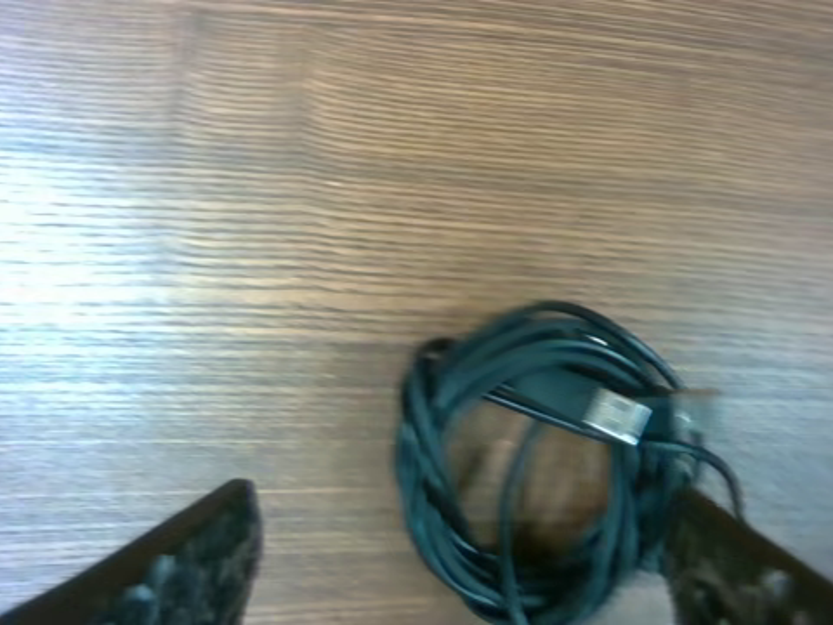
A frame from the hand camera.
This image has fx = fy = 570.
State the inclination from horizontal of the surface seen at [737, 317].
roughly 0°

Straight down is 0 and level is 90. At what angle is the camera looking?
roughly 6°

